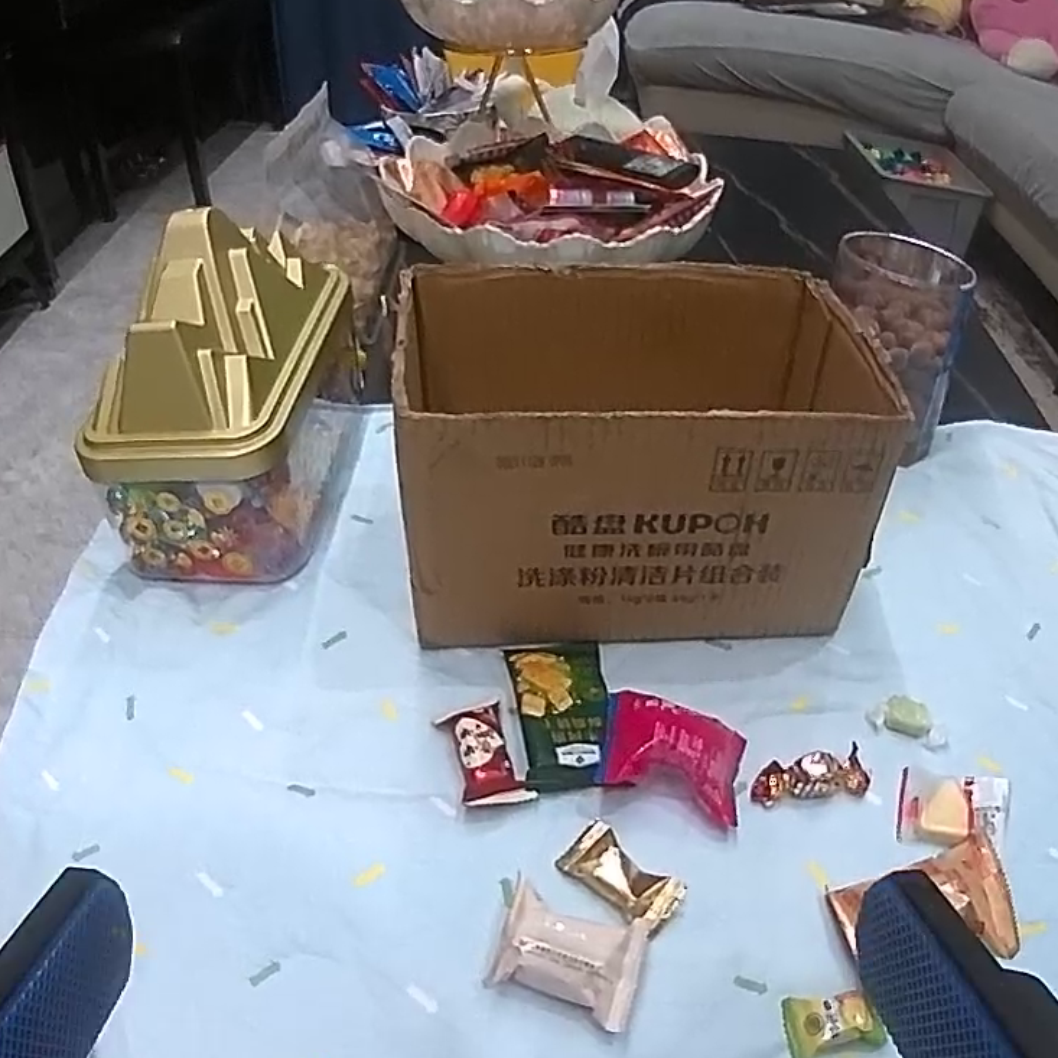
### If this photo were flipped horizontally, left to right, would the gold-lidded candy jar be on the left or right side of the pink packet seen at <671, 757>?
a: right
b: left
a

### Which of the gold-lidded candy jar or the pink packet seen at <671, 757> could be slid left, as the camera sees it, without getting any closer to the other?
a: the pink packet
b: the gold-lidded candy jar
b

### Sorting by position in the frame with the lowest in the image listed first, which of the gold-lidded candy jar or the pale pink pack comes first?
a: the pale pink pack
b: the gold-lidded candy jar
a

